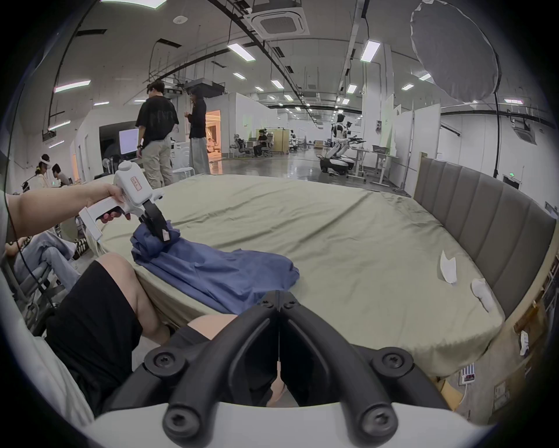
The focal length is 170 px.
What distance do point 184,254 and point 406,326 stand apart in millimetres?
540

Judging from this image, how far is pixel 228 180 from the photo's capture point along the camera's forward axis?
1.197 metres

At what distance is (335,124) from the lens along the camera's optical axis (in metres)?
3.451

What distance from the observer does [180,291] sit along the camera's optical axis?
1.024ft

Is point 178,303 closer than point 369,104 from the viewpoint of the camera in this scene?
Yes

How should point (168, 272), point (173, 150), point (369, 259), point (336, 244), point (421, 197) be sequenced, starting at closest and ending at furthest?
point (168, 272)
point (369, 259)
point (336, 244)
point (421, 197)
point (173, 150)

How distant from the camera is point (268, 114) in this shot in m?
6.517

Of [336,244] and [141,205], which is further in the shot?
[336,244]

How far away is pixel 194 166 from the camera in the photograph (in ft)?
7.032

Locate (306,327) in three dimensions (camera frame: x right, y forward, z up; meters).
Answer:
(0.013, 0.071, -0.051)

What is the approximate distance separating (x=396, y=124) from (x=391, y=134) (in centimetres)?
69.1

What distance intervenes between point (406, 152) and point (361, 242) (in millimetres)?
3594

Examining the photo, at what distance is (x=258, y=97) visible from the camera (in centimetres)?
633.7

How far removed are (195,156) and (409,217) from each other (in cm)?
251.7

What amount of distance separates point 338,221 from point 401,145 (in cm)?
378.7

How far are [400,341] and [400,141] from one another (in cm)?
427.1

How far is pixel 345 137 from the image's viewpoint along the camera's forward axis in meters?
3.642

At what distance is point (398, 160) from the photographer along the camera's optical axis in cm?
303.8

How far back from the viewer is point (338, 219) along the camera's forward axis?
64.9cm

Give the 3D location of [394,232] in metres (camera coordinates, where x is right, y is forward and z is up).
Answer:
(0.458, 0.560, -0.034)

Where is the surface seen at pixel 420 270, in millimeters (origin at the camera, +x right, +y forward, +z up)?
(429, 372, -139)

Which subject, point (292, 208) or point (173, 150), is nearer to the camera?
point (292, 208)

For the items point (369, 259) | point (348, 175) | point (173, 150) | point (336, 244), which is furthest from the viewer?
point (348, 175)
